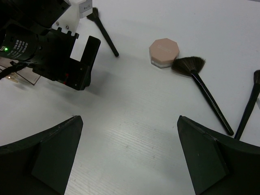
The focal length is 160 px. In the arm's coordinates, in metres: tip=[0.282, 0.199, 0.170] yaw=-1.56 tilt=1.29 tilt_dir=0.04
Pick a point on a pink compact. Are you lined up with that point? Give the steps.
Pink compact: pixel (164, 51)
Where the gripper would land if lowered straight down: (139, 145)
Offset right in the picture ≈ 0.061 m
Offset up in the picture ≈ 0.194 m
Picture right, in the arm's axes = (cos(yaw), sin(yaw)) = (cos(-1.56), sin(-1.56)) = (0.011, -1.000)
Picture up, in the arm's axes = (-sin(yaw), cos(yaw)) = (1.000, 0.011)
Move = offset right × picture right + offset up × picture up = 0.061 × (0.011, -1.000) + 0.194 × (1.000, 0.011) = (0.195, -0.059) m
Goal = tip + move = (0.282, 0.199) + (0.195, -0.059) = (0.477, 0.140) m
Distance to move = √(0.195² + (-0.059)²) = 0.204 m
Lined up (within 0.02 m)? 0.204 ≥ 0.02, so no
